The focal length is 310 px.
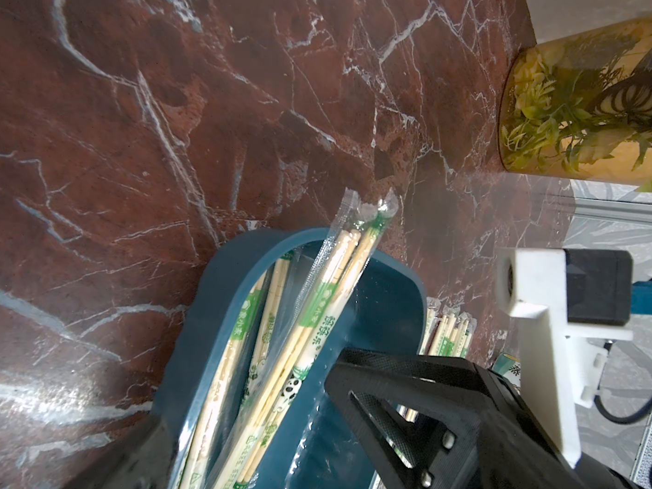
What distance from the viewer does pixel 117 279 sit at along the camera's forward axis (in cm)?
15.2

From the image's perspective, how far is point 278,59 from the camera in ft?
0.608

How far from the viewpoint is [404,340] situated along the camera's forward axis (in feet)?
0.780

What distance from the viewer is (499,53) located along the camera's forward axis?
0.351 m

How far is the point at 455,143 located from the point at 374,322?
200 millimetres

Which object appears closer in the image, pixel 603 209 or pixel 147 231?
pixel 147 231

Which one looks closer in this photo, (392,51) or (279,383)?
(279,383)

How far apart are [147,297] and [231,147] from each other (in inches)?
3.51

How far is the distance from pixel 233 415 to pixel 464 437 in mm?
147

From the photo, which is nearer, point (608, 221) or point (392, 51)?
point (392, 51)

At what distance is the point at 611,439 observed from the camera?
1.993 ft

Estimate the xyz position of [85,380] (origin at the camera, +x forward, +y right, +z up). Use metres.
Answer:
(0.151, -0.119, -0.063)

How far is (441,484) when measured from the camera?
142mm

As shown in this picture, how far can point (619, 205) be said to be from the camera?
69.2 cm

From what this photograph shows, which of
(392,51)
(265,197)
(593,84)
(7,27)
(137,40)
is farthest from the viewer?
(593,84)

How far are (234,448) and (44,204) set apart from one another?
152 mm

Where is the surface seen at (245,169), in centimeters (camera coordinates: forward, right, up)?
(18.5, -4.8, 4.1)

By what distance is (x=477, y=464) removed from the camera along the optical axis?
138 millimetres

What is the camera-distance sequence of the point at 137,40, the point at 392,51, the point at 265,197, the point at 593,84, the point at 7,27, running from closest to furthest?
the point at 7,27
the point at 137,40
the point at 265,197
the point at 392,51
the point at 593,84

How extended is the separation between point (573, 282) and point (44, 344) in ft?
0.783

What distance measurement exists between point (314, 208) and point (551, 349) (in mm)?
154

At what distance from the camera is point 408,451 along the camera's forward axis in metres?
0.158

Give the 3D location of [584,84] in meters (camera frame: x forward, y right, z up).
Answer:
(0.324, 0.263, 0.152)
